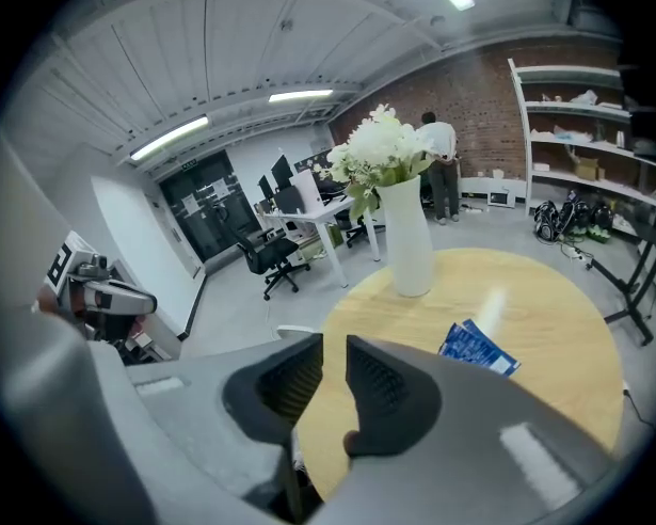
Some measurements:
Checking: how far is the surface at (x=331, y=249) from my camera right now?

132.7 cm

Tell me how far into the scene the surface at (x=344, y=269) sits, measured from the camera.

178.5 cm

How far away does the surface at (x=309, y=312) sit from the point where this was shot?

140.9 cm

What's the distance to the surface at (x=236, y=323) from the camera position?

160.8 cm

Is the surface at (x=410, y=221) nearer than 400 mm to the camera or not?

yes

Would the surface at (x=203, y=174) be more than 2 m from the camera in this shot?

yes

